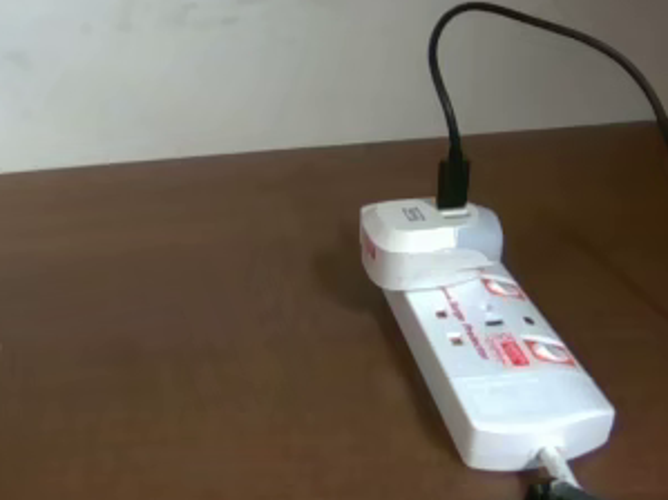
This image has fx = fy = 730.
* **the surface at (657, 244) depth from viewpoint:** 506 mm
* **the surface at (474, 445) depth from viewpoint:** 326 mm
* **the surface at (135, 465) depth from viewpoint:** 316 mm
* **the surface at (287, 85) depth from viewpoint:** 605 mm
* **the surface at (403, 137) depth from viewpoint:** 653 mm
* **the surface at (425, 175) depth from viewpoint:** 591 mm
* **the surface at (130, 233) ↔ the surface at (474, 445) distance:** 281 mm
* **Distance (the surface at (657, 244), the surface at (135, 465)):** 358 mm
